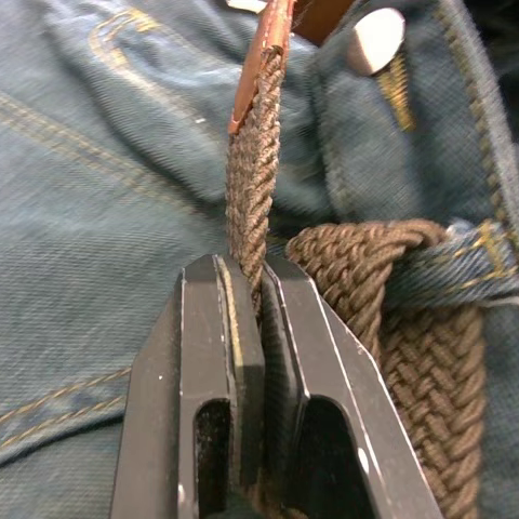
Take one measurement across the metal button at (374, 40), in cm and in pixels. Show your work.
True span ~ 1.4 cm
Edge pixels: (353, 35), (399, 47)
Apparent span = sqrt((399 - 353)**2 + (47 - 35)**2) = 48 px
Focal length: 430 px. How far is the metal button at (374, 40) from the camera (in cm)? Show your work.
Distance from the camera = focal length * true span / apparent span = 430 * 1.4 / 48 = 12.5 cm
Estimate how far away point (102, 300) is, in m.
0.13
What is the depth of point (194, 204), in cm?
14.9
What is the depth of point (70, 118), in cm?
16.7
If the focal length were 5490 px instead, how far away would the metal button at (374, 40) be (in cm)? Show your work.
Distance from the camera = focal length * true span / apparent span = 5490 * 1.4 / 48 = 160.1 cm
